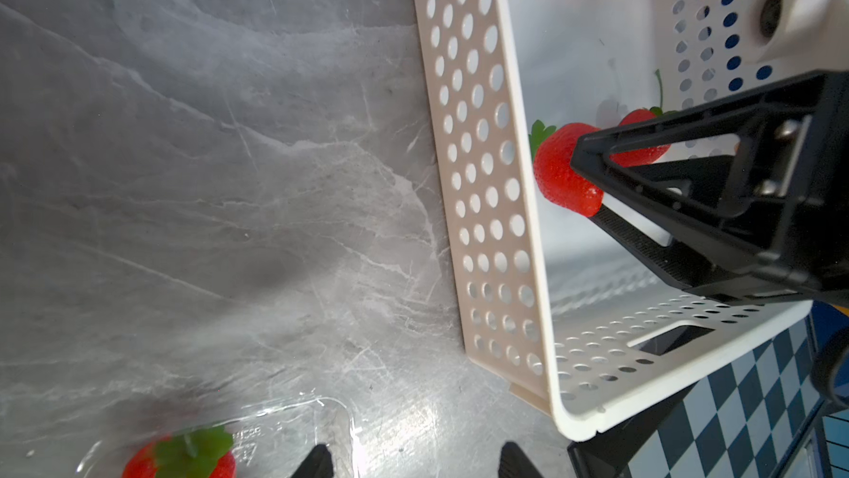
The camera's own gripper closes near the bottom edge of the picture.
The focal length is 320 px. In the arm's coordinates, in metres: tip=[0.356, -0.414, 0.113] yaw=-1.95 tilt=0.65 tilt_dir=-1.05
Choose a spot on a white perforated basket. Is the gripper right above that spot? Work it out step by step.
White perforated basket: at (563, 302)
Where the gripper would land: (349, 380)
Offset right in the picture ≈ 0.161 m
Offset up in the picture ≈ 0.037 m
Picture right, in the arm's axes = (cos(yaw), sin(yaw)) = (cos(-1.95), sin(-1.95)) = (-0.370, -0.929)
Picture up, in the arm's axes = (-sin(yaw), cos(yaw)) = (0.929, -0.370)
Move = offset right * picture right + offset up * picture up = 0.161 * (-0.370, -0.929) + 0.037 * (0.929, -0.370) = (-0.025, -0.163) m
Target = tip + move = (0.356, -0.414) + (-0.025, -0.163) = (0.331, -0.577) m
Length of the move = sqrt((-0.025)^2 + (-0.163)^2) = 0.165 m
Lined up (within 0.02 m)? 0.165 >= 0.02, so no
